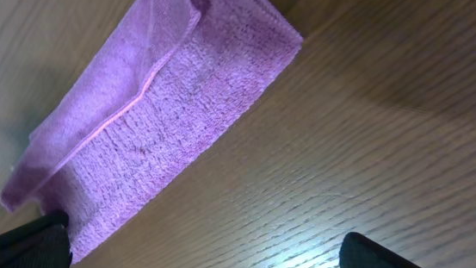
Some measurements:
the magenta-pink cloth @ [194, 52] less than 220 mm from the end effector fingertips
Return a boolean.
true

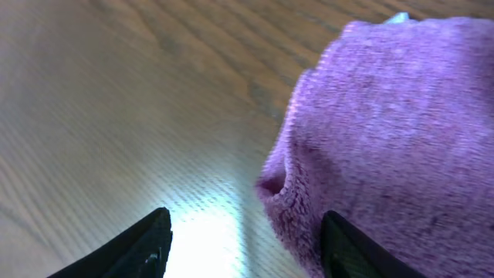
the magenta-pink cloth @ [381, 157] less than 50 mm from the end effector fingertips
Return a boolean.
false

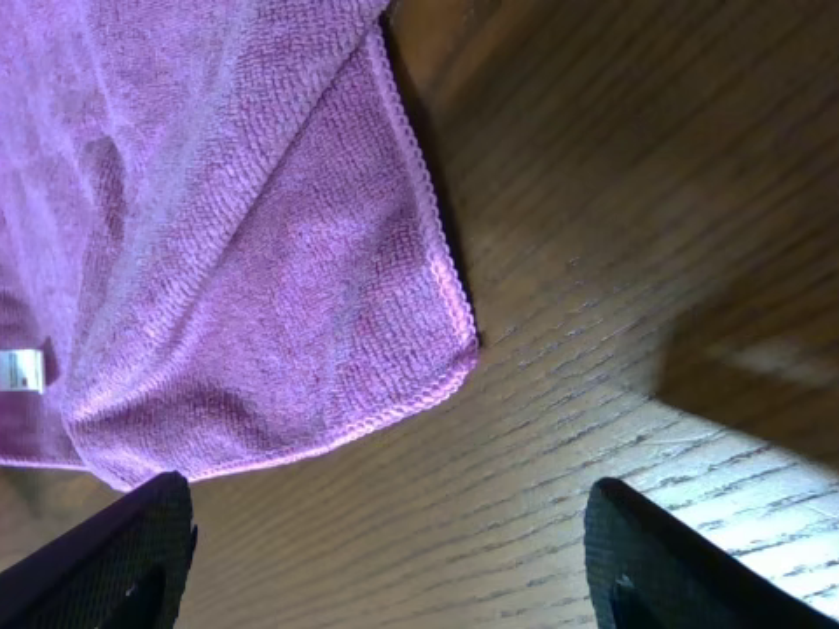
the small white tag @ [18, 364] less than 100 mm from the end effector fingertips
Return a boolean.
false

